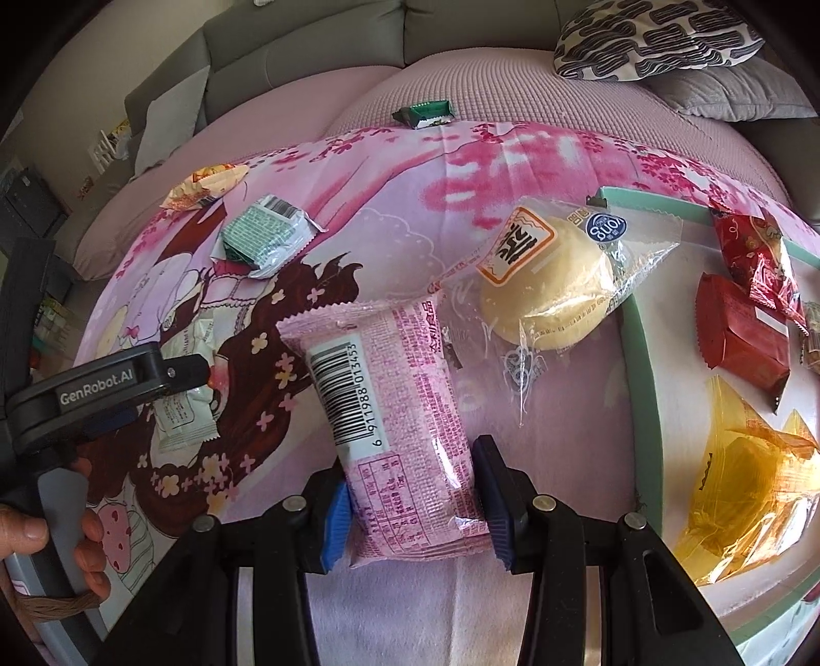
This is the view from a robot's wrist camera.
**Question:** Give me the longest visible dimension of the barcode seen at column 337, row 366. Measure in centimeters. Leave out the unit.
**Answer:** 3.8

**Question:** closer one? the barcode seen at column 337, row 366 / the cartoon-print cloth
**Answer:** barcode

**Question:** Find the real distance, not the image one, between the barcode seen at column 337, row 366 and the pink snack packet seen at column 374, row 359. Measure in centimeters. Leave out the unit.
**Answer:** 1.2

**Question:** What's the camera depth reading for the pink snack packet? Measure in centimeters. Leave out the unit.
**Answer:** 9.8

